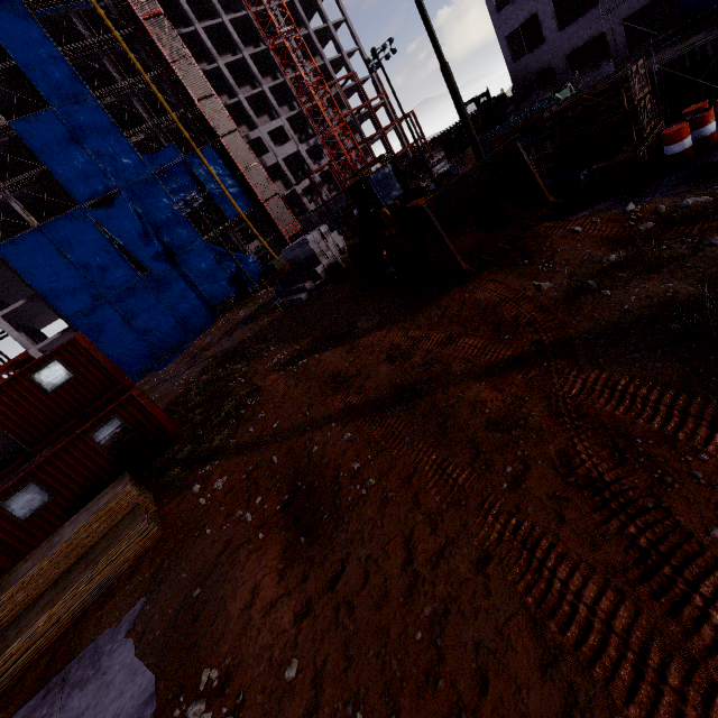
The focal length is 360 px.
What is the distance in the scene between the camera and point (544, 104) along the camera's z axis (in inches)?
911

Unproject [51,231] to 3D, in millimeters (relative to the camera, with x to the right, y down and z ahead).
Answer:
(-29085, -12026, 33906)

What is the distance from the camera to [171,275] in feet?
131

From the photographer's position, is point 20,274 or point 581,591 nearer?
point 581,591

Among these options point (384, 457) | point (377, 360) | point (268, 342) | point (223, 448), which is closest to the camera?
point (384, 457)

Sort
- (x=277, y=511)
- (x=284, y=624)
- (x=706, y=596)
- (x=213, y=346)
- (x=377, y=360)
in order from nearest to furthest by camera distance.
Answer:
(x=706, y=596)
(x=284, y=624)
(x=277, y=511)
(x=377, y=360)
(x=213, y=346)

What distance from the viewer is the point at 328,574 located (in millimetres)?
5285

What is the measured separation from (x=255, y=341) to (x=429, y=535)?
1624 centimetres

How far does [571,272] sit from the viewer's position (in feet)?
27.3

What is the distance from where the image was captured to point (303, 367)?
1271cm

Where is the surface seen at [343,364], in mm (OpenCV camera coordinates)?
(-464, 155, 11000)

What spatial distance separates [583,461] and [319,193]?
4984 cm

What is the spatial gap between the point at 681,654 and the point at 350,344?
10195mm

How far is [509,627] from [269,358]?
1416 centimetres

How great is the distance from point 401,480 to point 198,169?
4654cm

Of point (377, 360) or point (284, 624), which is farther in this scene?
point (377, 360)

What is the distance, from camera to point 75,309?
35.1 meters

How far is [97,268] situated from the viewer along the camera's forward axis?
35969 millimetres

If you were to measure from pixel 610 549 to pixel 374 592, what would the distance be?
9.20 ft

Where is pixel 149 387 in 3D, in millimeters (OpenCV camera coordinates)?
(-16610, 2271, 28500)

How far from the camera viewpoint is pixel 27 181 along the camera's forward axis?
37.2 m

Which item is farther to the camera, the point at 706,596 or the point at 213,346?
the point at 213,346

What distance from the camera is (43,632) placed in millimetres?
7297
